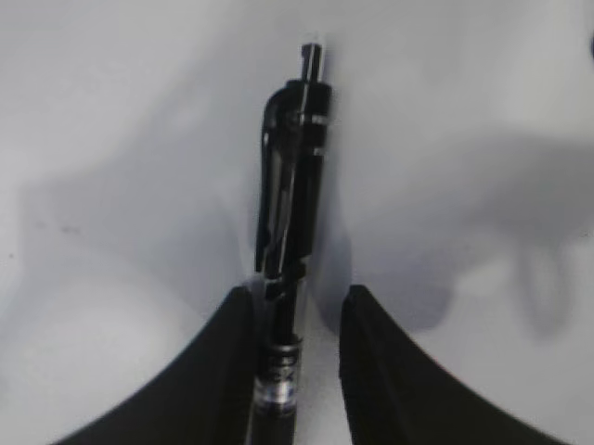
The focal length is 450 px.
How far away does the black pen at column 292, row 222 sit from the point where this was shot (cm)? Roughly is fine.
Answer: 11 cm
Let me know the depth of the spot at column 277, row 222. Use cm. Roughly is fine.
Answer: 11 cm
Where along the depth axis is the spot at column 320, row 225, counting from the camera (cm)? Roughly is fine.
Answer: 12 cm
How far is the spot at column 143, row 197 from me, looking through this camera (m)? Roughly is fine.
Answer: 0.12 m
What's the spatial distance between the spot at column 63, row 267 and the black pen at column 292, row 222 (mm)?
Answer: 59 mm
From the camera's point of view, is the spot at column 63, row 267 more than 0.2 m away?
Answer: no
